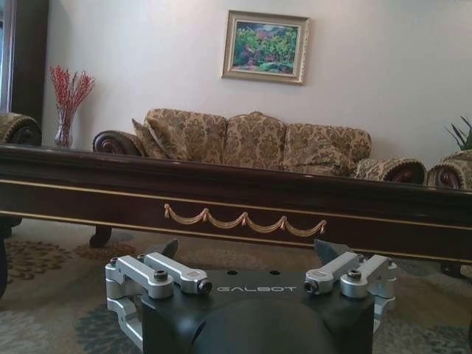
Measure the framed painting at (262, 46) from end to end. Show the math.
Real span ≈ 76.4 cm
Endpoints: (226, 43), (306, 51)
Apparent span = √((306 - 226)² + (51 - 43)²) = 80 px
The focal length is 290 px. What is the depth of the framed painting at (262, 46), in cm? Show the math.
Depth = focal length × real span / apparent span = 290 × 76.4 / 80 = 276.9 cm
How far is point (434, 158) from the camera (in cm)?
271.4
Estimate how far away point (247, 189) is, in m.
0.78
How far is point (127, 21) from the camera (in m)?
2.78
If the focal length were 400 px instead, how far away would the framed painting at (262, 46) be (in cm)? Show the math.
Depth = focal length × real span / apparent span = 400 × 76.4 / 80 = 382.0 cm
